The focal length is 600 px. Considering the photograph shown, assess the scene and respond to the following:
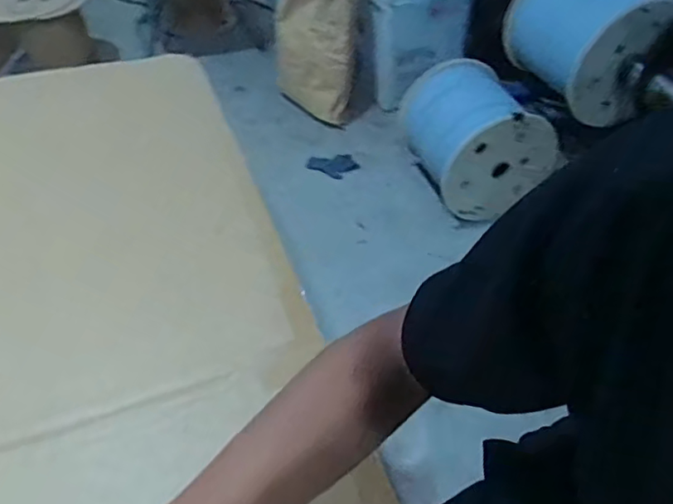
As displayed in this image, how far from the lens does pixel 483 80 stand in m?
1.696

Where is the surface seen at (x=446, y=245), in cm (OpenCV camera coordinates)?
(31.1, -1.8, 169.3)

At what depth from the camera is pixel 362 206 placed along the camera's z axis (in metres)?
1.810

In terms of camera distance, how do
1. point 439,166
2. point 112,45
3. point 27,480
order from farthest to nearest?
point 112,45 > point 439,166 > point 27,480

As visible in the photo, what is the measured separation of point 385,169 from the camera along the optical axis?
1902mm

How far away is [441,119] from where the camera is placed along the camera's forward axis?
5.853ft

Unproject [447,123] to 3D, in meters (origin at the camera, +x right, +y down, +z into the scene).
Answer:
(0.330, -0.382, 1.784)

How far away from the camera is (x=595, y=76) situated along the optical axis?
63.82 inches

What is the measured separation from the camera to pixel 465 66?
1684 millimetres

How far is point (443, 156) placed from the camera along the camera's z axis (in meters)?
1.827

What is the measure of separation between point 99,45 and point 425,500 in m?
2.037

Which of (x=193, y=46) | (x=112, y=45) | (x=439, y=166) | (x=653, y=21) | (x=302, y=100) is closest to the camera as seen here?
(x=653, y=21)

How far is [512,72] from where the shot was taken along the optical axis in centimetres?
209.8

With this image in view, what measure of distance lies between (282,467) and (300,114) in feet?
5.973

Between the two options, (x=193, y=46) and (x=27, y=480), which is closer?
(x=27, y=480)

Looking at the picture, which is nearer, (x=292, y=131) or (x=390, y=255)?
(x=390, y=255)

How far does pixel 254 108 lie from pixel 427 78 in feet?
2.037

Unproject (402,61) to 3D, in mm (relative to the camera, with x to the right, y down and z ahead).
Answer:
(227, -657, 2062)

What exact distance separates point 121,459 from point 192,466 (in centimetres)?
6.1

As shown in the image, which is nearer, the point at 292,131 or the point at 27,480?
the point at 27,480

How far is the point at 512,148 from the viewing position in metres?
1.574

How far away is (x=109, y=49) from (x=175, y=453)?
7.198 feet

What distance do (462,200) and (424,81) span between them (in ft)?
1.196
